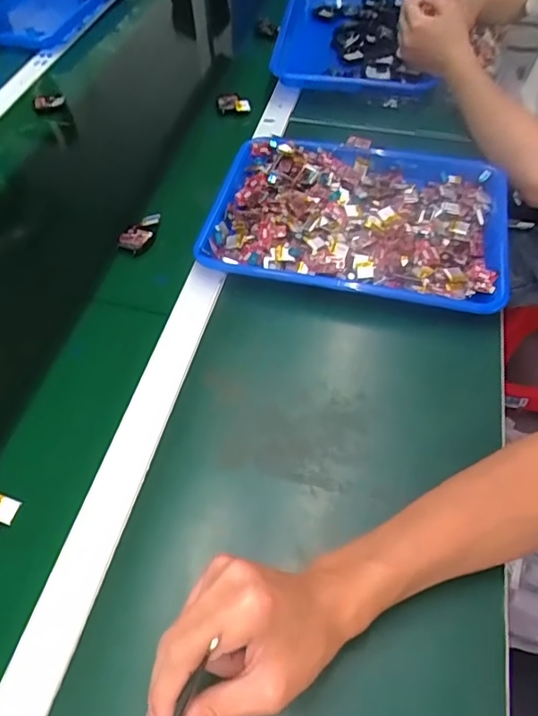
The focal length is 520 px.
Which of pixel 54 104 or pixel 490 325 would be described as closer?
pixel 490 325

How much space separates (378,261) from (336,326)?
8.0cm

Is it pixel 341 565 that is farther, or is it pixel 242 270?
pixel 242 270

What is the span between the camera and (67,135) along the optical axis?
2247 millimetres

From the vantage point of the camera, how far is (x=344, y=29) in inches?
31.82

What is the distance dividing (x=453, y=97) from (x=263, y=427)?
513mm

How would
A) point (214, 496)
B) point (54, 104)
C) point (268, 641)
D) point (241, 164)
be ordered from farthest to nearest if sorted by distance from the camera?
point (54, 104) > point (241, 164) > point (214, 496) > point (268, 641)

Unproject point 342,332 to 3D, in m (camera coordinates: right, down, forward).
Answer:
(0.076, -0.026, 0.541)

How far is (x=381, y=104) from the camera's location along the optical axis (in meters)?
0.757

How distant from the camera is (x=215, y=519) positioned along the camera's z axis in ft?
1.400

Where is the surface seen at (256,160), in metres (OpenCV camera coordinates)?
(-0.015, -0.254, 0.670)

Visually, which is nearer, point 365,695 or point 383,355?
point 365,695

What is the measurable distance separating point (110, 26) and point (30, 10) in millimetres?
165

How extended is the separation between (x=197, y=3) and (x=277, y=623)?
170.3 centimetres

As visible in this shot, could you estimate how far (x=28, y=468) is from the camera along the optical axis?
58.2 centimetres

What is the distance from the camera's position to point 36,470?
58.5 centimetres

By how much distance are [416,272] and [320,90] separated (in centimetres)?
38.0

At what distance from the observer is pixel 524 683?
45.3 centimetres

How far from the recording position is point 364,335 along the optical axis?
0.537 metres

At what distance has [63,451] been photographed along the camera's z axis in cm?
59.4

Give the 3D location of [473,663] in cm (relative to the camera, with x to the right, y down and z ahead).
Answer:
(14.0, 21.0, 35.8)

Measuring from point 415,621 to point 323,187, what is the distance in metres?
0.464

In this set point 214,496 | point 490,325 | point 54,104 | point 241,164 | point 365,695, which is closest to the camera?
point 365,695
